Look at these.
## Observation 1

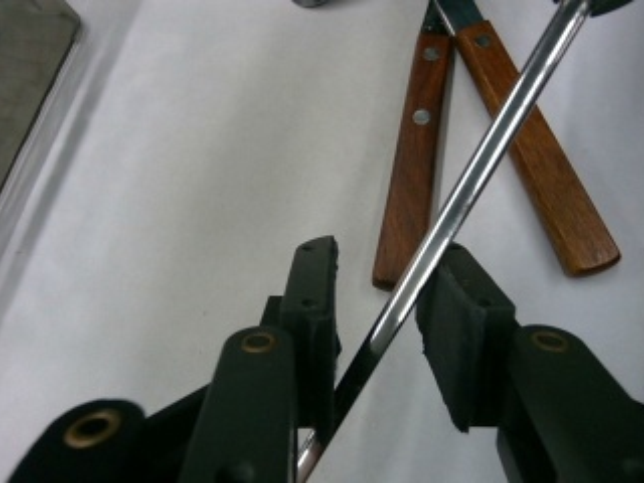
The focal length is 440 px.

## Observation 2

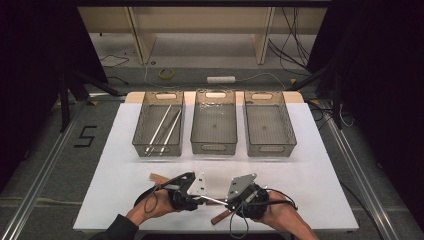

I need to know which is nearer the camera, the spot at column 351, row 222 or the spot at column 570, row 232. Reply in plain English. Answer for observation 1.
The spot at column 570, row 232 is closer to the camera.
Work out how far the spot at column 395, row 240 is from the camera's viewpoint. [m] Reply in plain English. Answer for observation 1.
Approximately 0.141 meters.
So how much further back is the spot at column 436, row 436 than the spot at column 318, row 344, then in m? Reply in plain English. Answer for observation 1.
Roughly 0.059 meters farther from the camera.
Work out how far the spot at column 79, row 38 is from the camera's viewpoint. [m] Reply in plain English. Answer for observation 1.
It's 0.208 meters away.
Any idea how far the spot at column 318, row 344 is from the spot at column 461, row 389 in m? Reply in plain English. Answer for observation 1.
0.026 meters or so.
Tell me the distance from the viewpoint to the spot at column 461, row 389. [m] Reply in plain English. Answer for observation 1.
Around 0.073 meters.
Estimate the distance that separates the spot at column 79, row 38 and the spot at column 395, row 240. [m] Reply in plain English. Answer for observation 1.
About 0.179 meters.
